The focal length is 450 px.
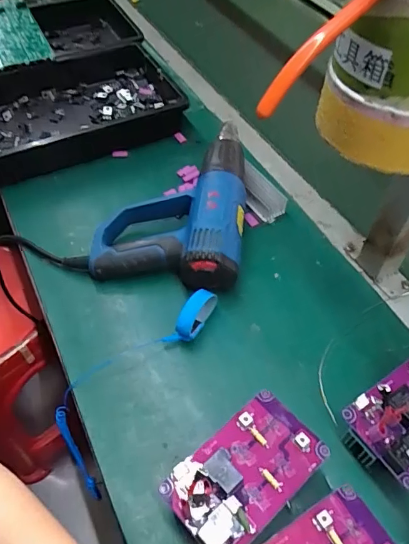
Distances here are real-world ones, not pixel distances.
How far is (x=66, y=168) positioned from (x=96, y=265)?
0.221 meters

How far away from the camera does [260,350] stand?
1.769 feet

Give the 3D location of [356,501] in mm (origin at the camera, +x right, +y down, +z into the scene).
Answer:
(131, 198, 389)

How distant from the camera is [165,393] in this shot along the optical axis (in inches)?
19.71

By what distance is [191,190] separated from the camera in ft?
1.977

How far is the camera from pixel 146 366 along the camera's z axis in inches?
20.60

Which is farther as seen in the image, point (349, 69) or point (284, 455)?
point (284, 455)

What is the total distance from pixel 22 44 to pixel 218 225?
0.524 meters

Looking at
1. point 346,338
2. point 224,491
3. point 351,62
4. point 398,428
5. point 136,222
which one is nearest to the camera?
point 351,62

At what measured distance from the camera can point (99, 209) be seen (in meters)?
0.659

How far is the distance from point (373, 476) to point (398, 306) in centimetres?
21.1

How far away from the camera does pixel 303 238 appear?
641mm

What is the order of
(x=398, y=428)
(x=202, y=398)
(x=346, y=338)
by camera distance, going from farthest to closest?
1. (x=346, y=338)
2. (x=202, y=398)
3. (x=398, y=428)

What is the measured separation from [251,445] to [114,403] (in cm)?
16.0

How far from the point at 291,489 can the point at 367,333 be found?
9.16 inches

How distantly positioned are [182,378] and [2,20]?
2.379 ft

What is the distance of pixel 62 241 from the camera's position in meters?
0.652

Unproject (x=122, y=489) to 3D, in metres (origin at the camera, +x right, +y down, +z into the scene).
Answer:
(-0.079, 0.208, 0.428)

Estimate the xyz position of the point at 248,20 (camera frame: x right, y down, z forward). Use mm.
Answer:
(97, -559, 1002)

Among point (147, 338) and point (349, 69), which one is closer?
point (349, 69)

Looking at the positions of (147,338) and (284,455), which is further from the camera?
(147,338)

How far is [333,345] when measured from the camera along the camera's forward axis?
0.545m

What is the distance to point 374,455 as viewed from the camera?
424 mm
